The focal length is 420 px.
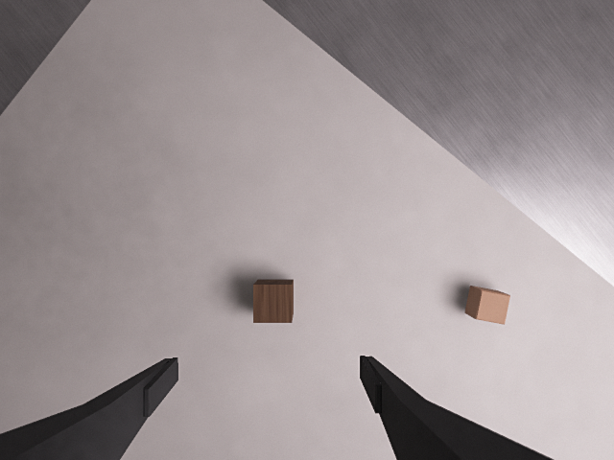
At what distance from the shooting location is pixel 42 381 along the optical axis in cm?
28.0

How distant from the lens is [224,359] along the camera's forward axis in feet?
0.914

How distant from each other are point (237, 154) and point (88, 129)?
0.325 ft

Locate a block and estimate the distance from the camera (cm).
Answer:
(273, 301), 25.4 cm

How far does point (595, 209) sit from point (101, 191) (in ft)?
1.067

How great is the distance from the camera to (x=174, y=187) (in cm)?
27.6

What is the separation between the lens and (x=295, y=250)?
27.7 centimetres

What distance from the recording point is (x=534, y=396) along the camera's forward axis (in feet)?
0.913

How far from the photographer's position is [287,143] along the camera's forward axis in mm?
275

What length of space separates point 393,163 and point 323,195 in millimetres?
51

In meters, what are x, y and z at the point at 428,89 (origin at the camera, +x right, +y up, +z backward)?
(0.079, 0.092, -0.275)

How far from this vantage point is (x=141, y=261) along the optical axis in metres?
0.277

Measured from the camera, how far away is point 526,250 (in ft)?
0.906

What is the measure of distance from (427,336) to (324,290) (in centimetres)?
7.4

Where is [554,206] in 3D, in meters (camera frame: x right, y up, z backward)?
(0.163, 0.015, -0.276)
